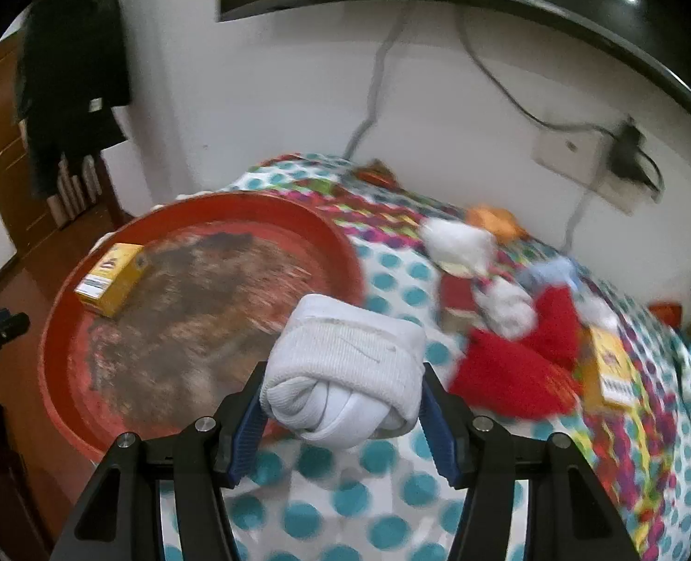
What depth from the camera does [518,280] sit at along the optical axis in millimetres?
262

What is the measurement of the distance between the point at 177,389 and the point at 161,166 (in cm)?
100.3

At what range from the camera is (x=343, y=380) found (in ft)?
0.259

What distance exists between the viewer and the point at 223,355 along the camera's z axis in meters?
0.207

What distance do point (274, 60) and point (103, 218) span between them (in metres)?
1.822

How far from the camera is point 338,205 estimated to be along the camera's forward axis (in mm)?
378

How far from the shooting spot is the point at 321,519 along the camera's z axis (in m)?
0.124

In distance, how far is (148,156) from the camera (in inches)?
33.97

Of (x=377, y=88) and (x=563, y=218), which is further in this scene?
(x=377, y=88)

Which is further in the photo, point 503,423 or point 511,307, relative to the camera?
point 511,307

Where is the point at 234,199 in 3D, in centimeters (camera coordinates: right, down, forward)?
(-13.9, -10.3, 33.1)

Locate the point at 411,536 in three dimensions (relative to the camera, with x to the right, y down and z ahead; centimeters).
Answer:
(4.0, 15.2, 11.6)

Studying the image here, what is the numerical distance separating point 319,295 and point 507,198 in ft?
1.224

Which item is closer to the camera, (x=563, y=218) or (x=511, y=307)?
(x=511, y=307)

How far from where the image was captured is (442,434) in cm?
7.3

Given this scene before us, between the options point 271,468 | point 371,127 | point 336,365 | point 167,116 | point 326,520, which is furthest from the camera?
point 167,116

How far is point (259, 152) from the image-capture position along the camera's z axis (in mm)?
570

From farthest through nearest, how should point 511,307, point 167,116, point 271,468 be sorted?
point 167,116 > point 511,307 > point 271,468

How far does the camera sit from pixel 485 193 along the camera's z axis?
37.5 cm

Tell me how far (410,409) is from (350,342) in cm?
2.9

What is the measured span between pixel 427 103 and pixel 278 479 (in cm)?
45.6

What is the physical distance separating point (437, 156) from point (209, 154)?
0.595 meters

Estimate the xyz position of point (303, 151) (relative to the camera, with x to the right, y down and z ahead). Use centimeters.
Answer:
(-8.0, -25.0, 50.9)
